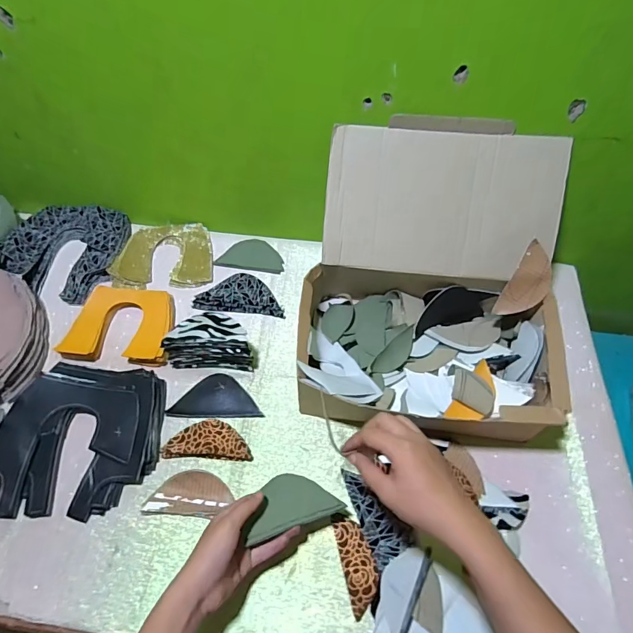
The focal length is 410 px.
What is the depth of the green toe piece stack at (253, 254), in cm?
73.8
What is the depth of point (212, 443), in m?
0.549
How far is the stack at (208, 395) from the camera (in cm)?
59.2
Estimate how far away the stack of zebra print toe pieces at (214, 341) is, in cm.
59.8
